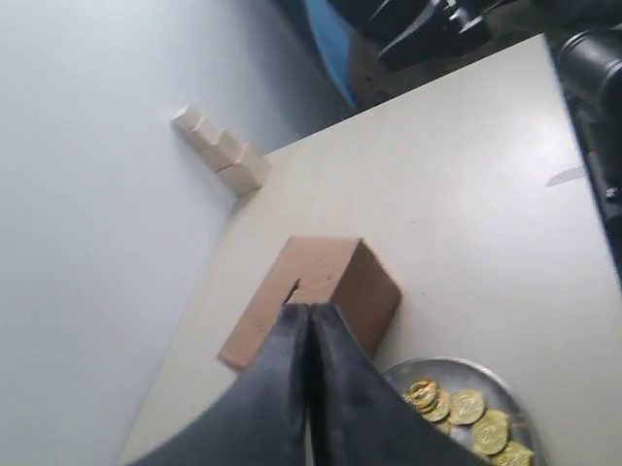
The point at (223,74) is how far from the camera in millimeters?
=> approximately 1161 mm
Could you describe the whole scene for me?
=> A tilted view shows a pale tabletop with a brown box that has a slot in it, next to a round metal dish holding gold coin-like discs. Pale blocks sit in a row near the table's edge, and dark gripper parts reach in from the bottom. Other dark, blurry shapes are visible at the upper right.
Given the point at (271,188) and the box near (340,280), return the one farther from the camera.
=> the point at (271,188)
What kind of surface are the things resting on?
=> A pale, smooth tabletop.
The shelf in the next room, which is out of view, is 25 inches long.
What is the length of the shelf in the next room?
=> 25 inches.
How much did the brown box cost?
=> The photo can't tell us its price.
